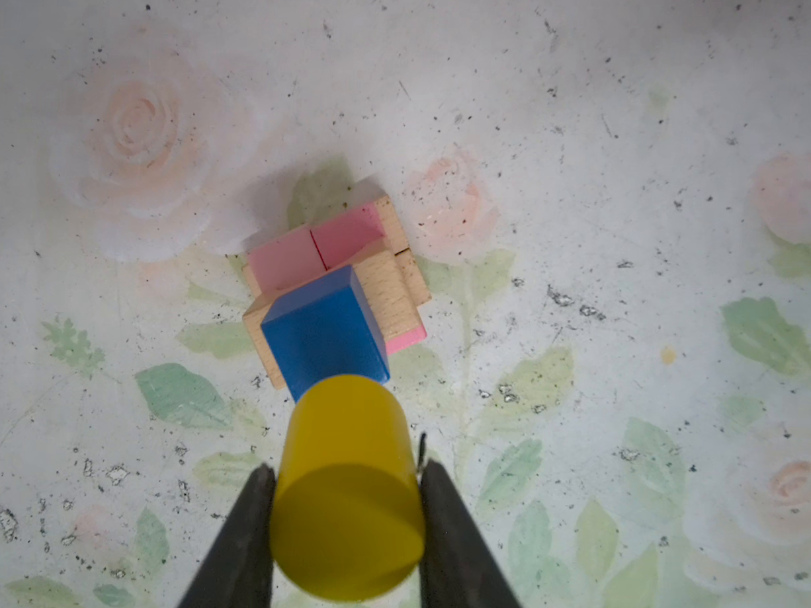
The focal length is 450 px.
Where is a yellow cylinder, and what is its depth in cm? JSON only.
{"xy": [348, 521], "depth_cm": 8.1}
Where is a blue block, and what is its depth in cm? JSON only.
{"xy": [321, 333], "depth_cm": 12.8}
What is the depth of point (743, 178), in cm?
20.6
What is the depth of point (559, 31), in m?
0.200
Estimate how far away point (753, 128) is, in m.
0.203
